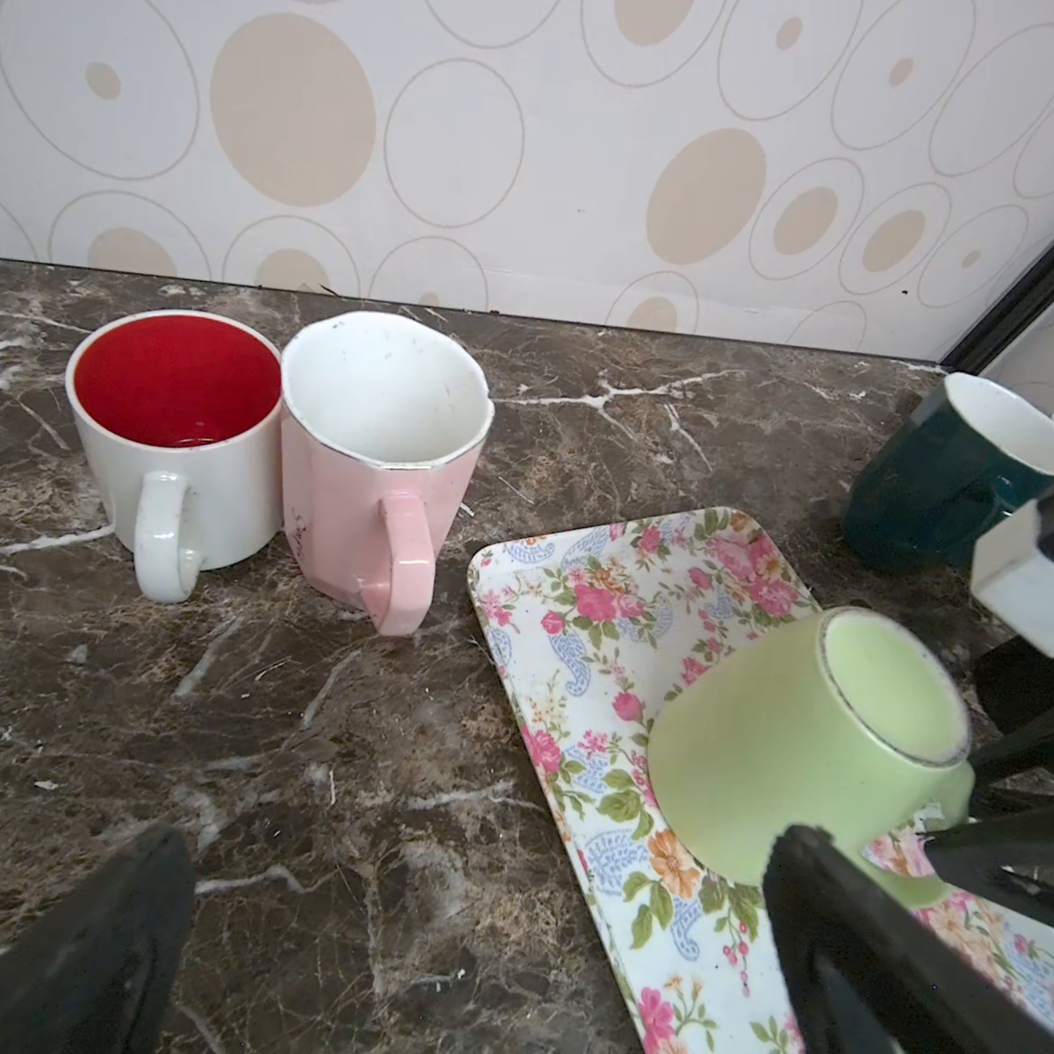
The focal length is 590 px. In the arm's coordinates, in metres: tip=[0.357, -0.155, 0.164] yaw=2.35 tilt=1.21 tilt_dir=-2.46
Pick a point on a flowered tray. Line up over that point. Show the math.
Flowered tray: pixel (610, 609)
Where the gripper would land: (368, 985)
Gap right in the picture ≈ 0.114 m
Gap up in the picture ≈ 0.163 m
Picture right, in the arm's axes = (cos(yaw), sin(yaw)) = (cos(2.35), sin(2.35)) = (-0.703, 0.711)
Picture up, in the arm's axes = (-sin(yaw), cos(yaw)) = (-0.711, -0.703)
Move = gap right * picture right + gap up * picture up = 0.114 * (-0.703, 0.711) + 0.163 * (-0.711, -0.703) = (-0.196, -0.034) m
New position = tip + move = (0.357, -0.155) + (-0.196, -0.034) = (0.161, -0.189) m
Distance to move = sqrt((-0.196)^2 + (-0.034)^2) = 0.199 m
Lined up before moving (within 0.02 m)? 0.199 >= 0.02, so no
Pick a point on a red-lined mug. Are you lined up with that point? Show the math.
Red-lined mug: pixel (171, 379)
Where the gripper would land: (368, 985)
Gap right in the picture ≈ -0.126 m
Gap up in the picture ≈ 0.210 m
Picture right, in the arm's axes = (cos(yaw), sin(yaw)) = (cos(2.35), sin(2.35)) = (-0.703, 0.711)
Picture up, in the arm's axes = (-sin(yaw), cos(yaw)) = (-0.711, -0.703)
Move = gap right * picture right + gap up * picture up = -0.126 * (-0.703, 0.711) + 0.210 * (-0.711, -0.703) = (-0.061, -0.237) m
New position = tip + move = (0.357, -0.155) + (-0.061, -0.237) = (0.296, -0.392) m
Distance to move = sqrt((-0.061)^2 + (-0.237)^2) = 0.245 m
Lined up (within 0.02 m)? 0.245 >= 0.02, so no
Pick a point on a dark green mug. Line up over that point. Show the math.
Dark green mug: pixel (979, 451)
Where the gripper would land: (368, 985)
Gap right in the picture ≈ 0.303 m
Gap up in the picture ≈ 0.224 m
Picture right, in the arm's axes = (cos(yaw), sin(yaw)) = (cos(2.35), sin(2.35)) = (-0.703, 0.711)
Picture up, in the arm's axes = (-sin(yaw), cos(yaw)) = (-0.711, -0.703)
Move = gap right * picture right + gap up * picture up = 0.303 * (-0.703, 0.711) + 0.224 * (-0.711, -0.703) = (-0.372, 0.058) m
New position = tip + move = (0.357, -0.155) + (-0.372, 0.058) = (-0.015, -0.097) m
Distance to move = sqrt((-0.372)^2 + 0.058^2) = 0.376 m
Lined up before moving (within 0.02 m)? 0.376 >= 0.02, so no
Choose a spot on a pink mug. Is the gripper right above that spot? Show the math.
Pink mug: pixel (382, 386)
Where the gripper would land: (368, 985)
Gap right in the picture ≈ -0.028 m (as if seen from straight overhead; perspective puts the point's pixel right of the landing spot)
Gap up in the picture ≈ 0.195 m
Picture right, in the arm's axes = (cos(yaw), sin(yaw)) = (cos(2.35), sin(2.35)) = (-0.703, 0.711)
Picture up, in the arm's axes = (-sin(yaw), cos(yaw)) = (-0.711, -0.703)
Move = gap right * picture right + gap up * picture up = -0.028 * (-0.703, 0.711) + 0.195 * (-0.711, -0.703) = (-0.119, -0.157) m
New position = tip + move = (0.357, -0.155) + (-0.119, -0.157) = (0.238, -0.312) m
Distance to move = sqrt((-0.119)^2 + (-0.157)^2) = 0.197 m
Lined up (within 0.02 m)? 0.197 >= 0.02, so no
